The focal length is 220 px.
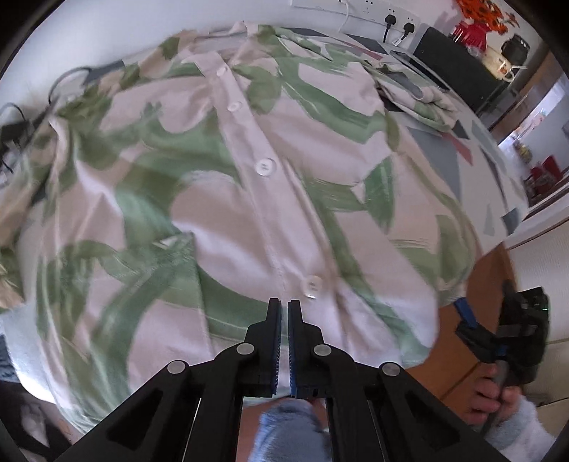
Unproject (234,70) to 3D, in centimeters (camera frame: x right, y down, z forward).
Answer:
(-6.4, -20.9, 22.6)

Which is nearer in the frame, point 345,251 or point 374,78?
point 345,251

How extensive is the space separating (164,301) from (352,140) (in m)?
0.209

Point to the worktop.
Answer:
[474, 156]

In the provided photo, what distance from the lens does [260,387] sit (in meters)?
0.061

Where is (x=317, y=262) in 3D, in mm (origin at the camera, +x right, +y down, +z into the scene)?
(21, 20, 142)

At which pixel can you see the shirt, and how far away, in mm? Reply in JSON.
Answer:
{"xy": [219, 199], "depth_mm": 158}

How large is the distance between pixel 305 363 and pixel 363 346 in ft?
0.264

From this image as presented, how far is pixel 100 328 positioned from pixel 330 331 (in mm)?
168

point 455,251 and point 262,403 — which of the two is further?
point 455,251

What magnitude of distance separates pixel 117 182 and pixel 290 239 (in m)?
0.153

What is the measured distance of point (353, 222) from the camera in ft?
0.521

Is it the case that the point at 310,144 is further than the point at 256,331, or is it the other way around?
the point at 310,144

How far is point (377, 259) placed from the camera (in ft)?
0.478

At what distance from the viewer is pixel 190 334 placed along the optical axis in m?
0.122

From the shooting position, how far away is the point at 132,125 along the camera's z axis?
0.558ft

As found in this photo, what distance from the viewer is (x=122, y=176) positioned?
0.148 m

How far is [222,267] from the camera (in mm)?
140

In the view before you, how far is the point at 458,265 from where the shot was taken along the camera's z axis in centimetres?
15.6
